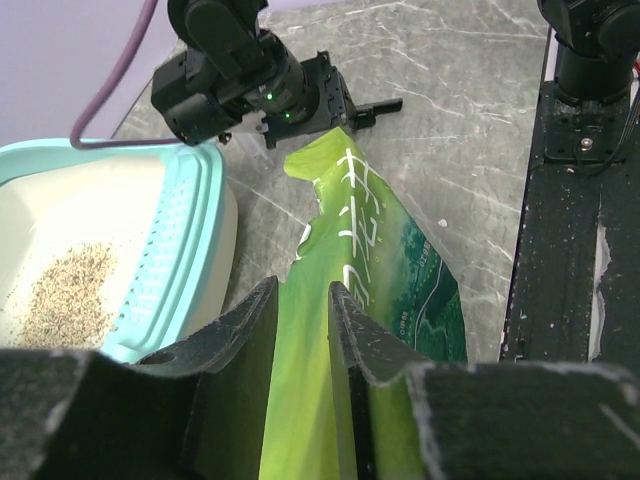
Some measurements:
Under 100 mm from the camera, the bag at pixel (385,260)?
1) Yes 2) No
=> 2
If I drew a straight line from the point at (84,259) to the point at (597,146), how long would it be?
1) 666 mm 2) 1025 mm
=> 1
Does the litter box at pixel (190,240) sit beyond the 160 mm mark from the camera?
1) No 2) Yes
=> 2
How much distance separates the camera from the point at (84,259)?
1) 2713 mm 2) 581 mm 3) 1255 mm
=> 2
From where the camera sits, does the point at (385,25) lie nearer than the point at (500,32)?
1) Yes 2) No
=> 2
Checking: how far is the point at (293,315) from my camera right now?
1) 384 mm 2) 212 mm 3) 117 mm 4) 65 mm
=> 2
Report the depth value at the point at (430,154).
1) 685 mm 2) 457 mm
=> 2
